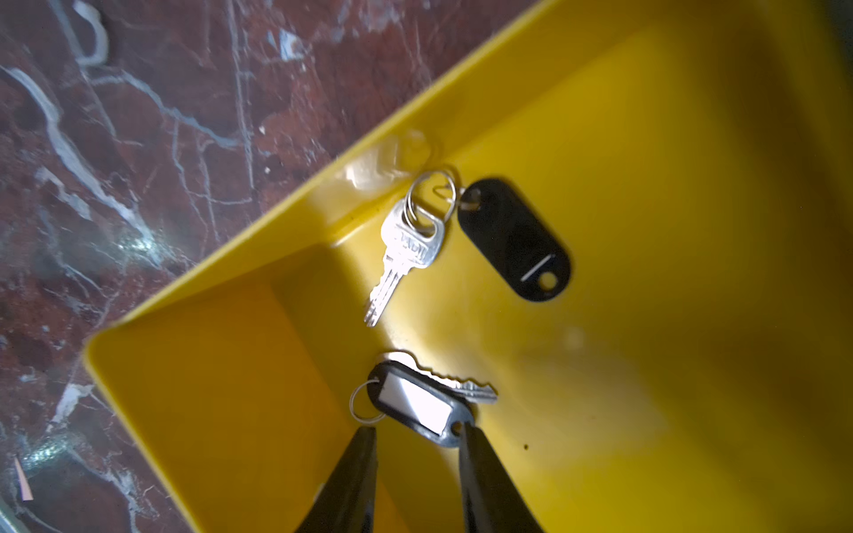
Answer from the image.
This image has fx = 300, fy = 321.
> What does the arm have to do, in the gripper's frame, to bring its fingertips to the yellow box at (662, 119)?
right: 7.9 cm, up: 8.5 cm, forward: 4.6 cm
